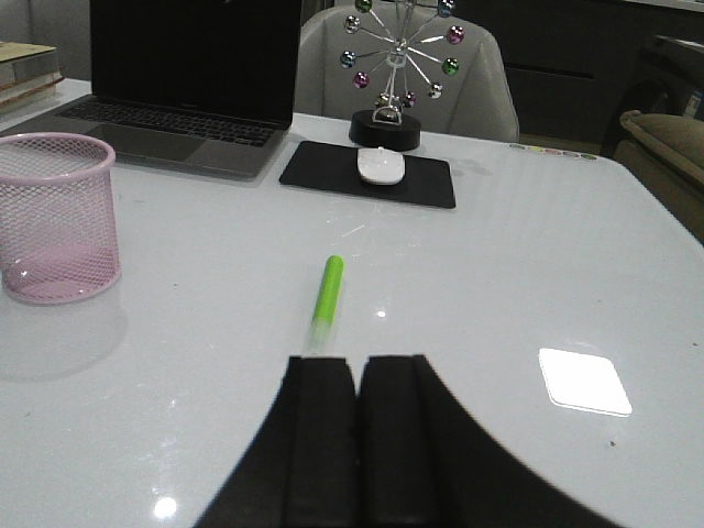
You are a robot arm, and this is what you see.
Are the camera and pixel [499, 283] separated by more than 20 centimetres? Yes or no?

yes

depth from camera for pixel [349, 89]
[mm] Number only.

1024

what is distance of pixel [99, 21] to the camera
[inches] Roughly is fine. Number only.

30

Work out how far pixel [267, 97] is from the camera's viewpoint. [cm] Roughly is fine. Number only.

78

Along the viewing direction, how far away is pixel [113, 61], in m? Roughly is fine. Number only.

0.79

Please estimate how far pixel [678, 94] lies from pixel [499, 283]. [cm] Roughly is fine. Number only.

161

